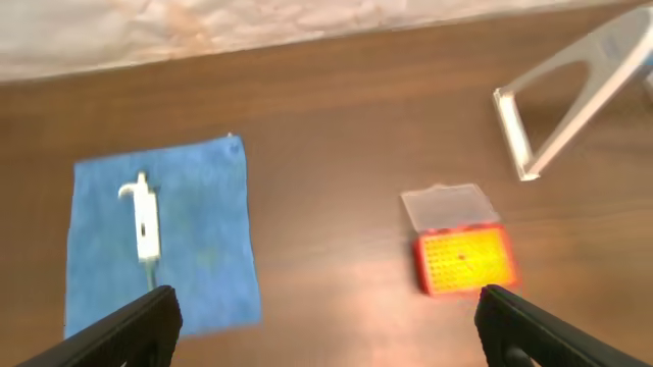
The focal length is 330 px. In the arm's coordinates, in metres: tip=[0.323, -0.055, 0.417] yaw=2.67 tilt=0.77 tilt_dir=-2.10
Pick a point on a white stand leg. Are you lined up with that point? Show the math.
White stand leg: at (613, 49)
Going straight down, the gripper lands at: (319, 291)
Error right in the picture ≈ 0.304 m
Error up in the picture ≈ 0.257 m
Picture right, in the arm's axes = (cos(yaw), sin(yaw)) = (cos(2.67), sin(2.67)) = (-0.891, 0.454)
Picture up, in the arm's axes = (-sin(yaw), cos(yaw)) = (-0.454, -0.891)
Move = error right × picture right + error up × picture up = 0.304 × (-0.891, 0.454) + 0.257 × (-0.454, -0.891) = (-0.388, -0.091) m
Target = tip + move = (0.323, -0.055) + (-0.388, -0.091) = (-0.065, -0.146) m
Length of the move = √((-0.388)² + (-0.091)²) = 0.399 m
Lined up (within 0.02 m)? 0.399 ≥ 0.02, so no
